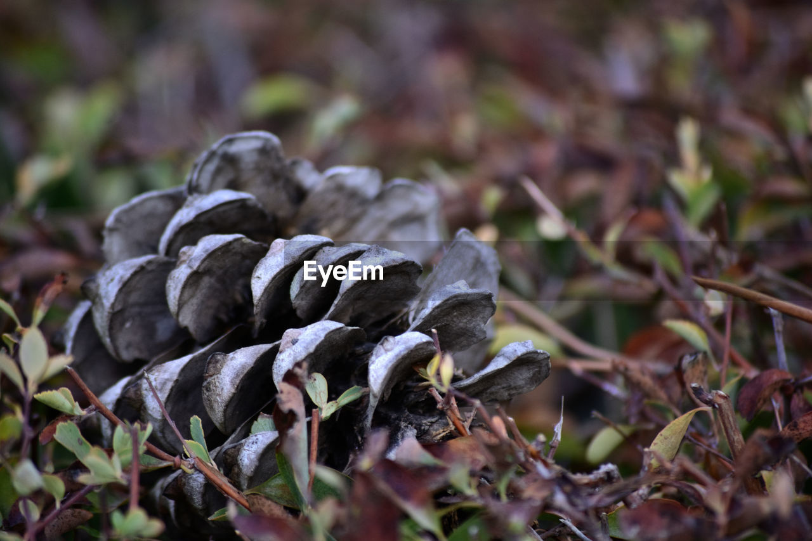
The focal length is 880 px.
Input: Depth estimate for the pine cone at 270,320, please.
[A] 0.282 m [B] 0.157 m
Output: [B]
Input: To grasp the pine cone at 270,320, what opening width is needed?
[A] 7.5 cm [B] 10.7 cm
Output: [A]
